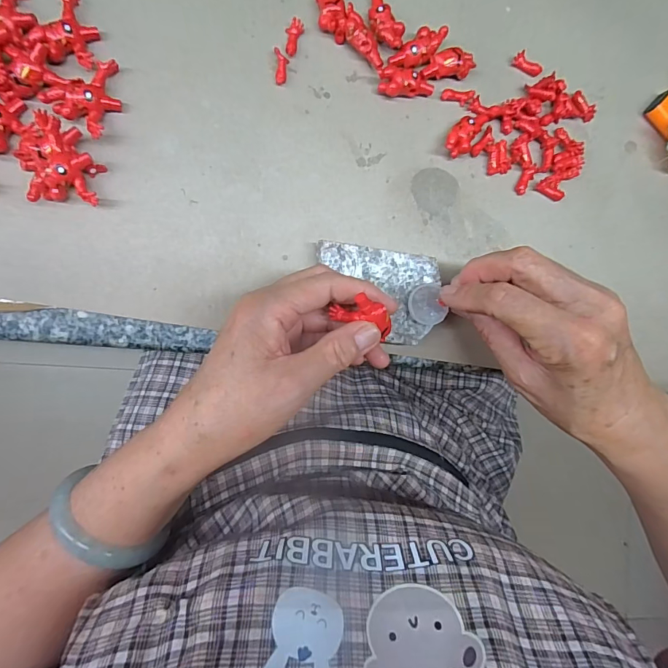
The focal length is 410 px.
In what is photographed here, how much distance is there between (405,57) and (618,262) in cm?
22.2

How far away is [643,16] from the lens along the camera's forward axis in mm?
313

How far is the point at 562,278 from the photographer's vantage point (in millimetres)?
210

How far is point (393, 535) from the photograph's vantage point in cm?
22.8

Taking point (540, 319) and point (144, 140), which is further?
point (144, 140)

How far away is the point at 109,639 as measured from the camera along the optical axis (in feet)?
0.587

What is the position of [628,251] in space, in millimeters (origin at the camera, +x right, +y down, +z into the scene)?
(228, -64, 315)

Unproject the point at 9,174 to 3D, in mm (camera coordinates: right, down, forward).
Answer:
(-205, -101, 252)

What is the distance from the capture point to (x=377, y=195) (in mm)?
282

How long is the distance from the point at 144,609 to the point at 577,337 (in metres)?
0.233

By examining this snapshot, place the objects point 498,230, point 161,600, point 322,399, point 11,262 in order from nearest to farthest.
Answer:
point 161,600 < point 11,262 < point 498,230 < point 322,399

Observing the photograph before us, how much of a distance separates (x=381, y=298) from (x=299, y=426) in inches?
6.55

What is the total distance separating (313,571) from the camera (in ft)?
0.670

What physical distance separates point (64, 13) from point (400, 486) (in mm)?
402

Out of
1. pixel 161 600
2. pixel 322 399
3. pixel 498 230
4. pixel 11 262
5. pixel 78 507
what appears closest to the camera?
pixel 161 600

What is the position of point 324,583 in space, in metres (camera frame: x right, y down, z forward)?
(-0.004, 0.119, 0.203)

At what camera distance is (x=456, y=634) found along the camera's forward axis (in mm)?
194

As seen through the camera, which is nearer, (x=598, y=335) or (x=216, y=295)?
(x=598, y=335)

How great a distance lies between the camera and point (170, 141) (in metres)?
0.257

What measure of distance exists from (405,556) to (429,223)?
8.24 inches

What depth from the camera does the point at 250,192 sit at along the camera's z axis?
0.268 metres

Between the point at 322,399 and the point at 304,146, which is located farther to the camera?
the point at 322,399

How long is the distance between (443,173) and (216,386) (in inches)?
8.43
